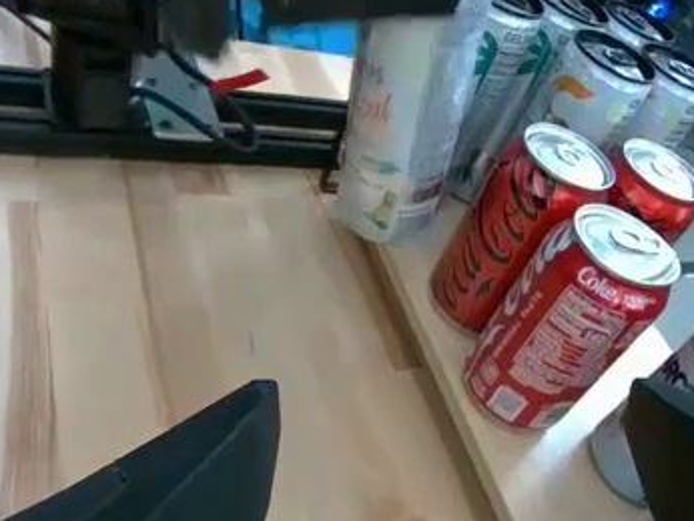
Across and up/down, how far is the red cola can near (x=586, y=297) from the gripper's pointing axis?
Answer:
right 3 in, down 2 in
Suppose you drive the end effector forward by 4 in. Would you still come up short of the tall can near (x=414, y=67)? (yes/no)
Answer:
yes
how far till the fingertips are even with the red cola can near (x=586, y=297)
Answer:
7 in
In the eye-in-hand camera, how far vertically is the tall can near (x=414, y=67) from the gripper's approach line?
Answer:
up 2 in
